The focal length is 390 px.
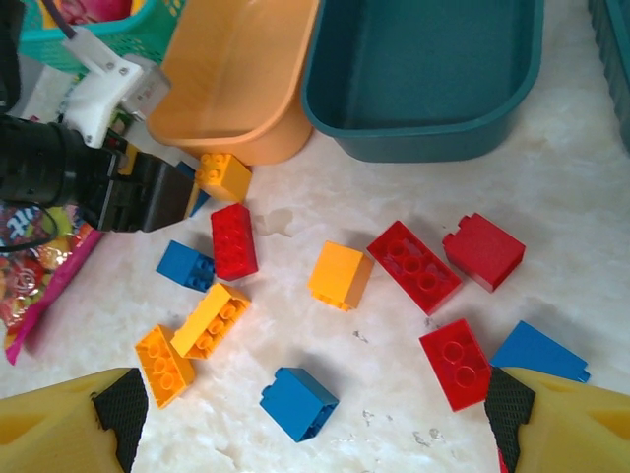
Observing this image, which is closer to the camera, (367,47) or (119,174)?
(119,174)

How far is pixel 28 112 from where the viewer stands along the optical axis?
60.4 centimetres

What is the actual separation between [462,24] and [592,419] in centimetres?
35.9

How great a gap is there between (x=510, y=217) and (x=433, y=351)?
0.111m

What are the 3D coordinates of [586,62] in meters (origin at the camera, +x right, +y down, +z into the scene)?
(0.204, -0.134, 0.288)

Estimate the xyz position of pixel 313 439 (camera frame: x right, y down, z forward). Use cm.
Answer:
(-0.1, 14.4, 27.9)

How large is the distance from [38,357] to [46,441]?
45.2 cm

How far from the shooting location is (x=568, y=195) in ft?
0.867

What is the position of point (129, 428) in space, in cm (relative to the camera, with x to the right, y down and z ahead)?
(-4.2, 4.2, 8.6)

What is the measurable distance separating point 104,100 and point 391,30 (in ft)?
0.857

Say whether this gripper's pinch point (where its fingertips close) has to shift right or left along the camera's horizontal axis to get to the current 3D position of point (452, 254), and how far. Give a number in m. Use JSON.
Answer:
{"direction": "right", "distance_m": 0.089}

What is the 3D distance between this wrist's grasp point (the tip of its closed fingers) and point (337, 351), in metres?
0.206

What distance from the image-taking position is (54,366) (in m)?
0.405

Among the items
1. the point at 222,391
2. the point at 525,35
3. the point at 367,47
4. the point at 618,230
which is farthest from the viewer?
the point at 367,47

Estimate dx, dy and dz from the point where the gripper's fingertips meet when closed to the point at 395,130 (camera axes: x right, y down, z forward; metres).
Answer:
(0.052, -0.108, 0.162)

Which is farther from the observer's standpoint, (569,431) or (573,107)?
(573,107)

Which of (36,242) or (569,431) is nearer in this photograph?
(569,431)

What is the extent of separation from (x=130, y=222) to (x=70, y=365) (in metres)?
0.200

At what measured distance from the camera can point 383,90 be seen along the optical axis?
348mm

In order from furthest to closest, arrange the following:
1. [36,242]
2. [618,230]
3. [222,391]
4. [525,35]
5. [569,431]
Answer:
[36,242] > [222,391] > [525,35] > [618,230] > [569,431]

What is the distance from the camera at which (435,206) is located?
0.980 ft

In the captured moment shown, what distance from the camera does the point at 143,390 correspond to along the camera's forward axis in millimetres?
93

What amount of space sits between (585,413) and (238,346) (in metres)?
0.289

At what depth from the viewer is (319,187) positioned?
0.346m

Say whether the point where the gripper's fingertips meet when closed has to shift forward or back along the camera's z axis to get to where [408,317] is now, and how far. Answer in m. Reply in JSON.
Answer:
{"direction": "forward", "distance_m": 0.187}

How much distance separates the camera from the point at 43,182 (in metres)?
0.260

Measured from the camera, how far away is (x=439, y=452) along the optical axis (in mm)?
246
